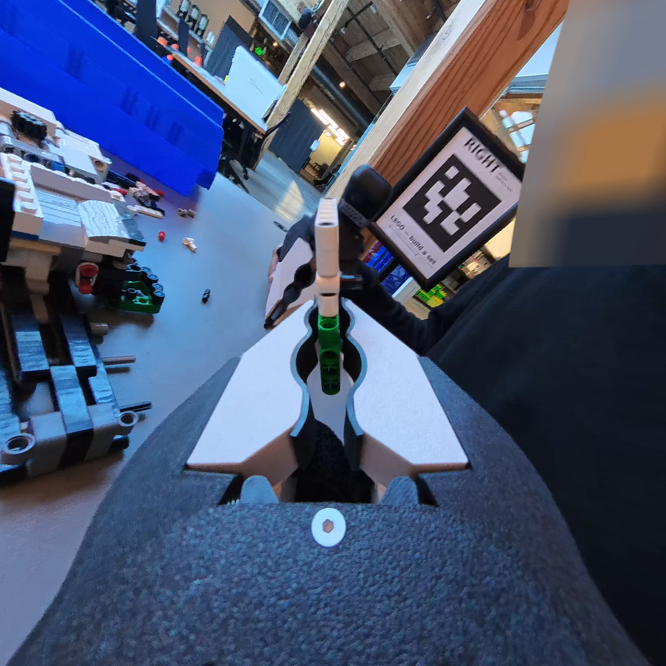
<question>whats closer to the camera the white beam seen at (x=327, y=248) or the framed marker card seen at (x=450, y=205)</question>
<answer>white beam</answer>
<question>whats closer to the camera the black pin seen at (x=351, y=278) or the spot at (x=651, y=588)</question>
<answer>spot at (x=651, y=588)</answer>
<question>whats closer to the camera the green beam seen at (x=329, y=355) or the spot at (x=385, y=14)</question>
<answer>green beam seen at (x=329, y=355)</answer>
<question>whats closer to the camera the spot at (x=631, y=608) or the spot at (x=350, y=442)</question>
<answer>spot at (x=350, y=442)</answer>
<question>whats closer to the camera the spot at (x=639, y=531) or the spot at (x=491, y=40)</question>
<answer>spot at (x=639, y=531)</answer>
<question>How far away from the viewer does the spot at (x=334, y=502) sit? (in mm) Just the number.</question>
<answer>175</answer>
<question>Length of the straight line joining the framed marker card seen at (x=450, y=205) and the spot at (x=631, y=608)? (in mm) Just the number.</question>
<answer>659</answer>
